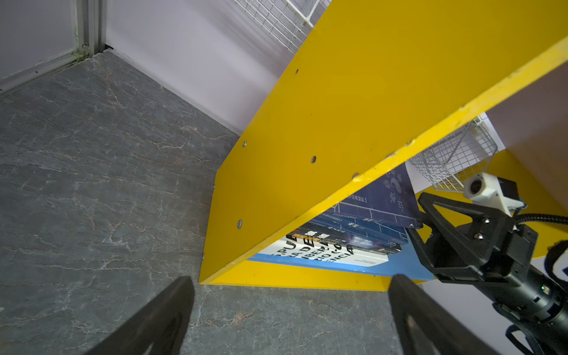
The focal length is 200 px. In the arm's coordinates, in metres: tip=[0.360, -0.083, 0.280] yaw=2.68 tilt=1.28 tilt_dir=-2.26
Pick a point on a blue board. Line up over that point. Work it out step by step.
Blue board: at (393, 268)
Where the gripper would land: (158, 341)
Error right in the picture ~ 0.347 m
Error up in the picture ~ 0.108 m
Picture right, in the arm's axes = (cos(yaw), sin(yaw)) = (cos(2.68), sin(2.68)) = (-0.895, 0.445)
Picture up, in the arm's axes = (-sin(yaw), cos(yaw)) = (-0.445, -0.895)
Move = error right * picture right + error up * picture up = 0.347 * (-0.895, 0.445) + 0.108 * (-0.445, -0.895) = (-0.359, 0.058) m
Goal = tip + move = (0.360, -0.083) + (-0.359, 0.058) = (0.001, -0.025) m
Distance to move = sqrt((-0.359)**2 + 0.058**2) = 0.364 m
Lined up before the move (within 0.02 m)? 0.364 >= 0.02, so no
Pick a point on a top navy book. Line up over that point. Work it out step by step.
Top navy book: at (383, 202)
Where the gripper would land: (158, 341)
Error right in the picture ~ 0.142 m
Error up in the picture ~ 0.105 m
Picture right, in the arm's axes = (cos(yaw), sin(yaw)) = (cos(2.68), sin(2.68)) = (-0.895, 0.445)
Picture up, in the arm's axes = (-sin(yaw), cos(yaw)) = (-0.445, -0.895)
Move = error right * picture right + error up * picture up = 0.142 * (-0.895, 0.445) + 0.105 * (-0.445, -0.895) = (-0.174, -0.031) m
Goal = tip + move = (0.360, -0.083) + (-0.174, -0.031) = (0.186, -0.114) m
Distance to move = sqrt((-0.174)**2 + (-0.031)**2) = 0.177 m
Lined up before the move (within 0.02 m)? 0.177 >= 0.02, so no
